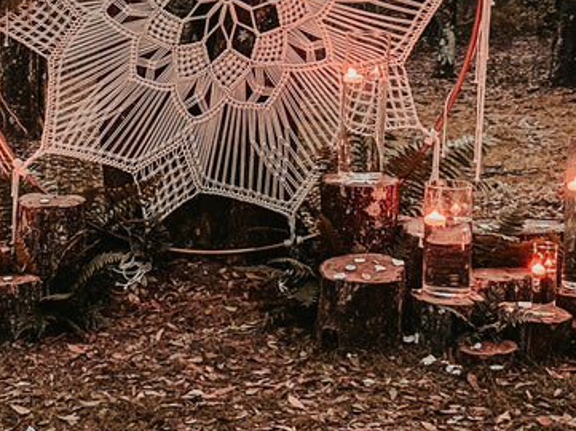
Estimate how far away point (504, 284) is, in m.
3.857
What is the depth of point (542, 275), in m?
3.840
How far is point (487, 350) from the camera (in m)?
3.562
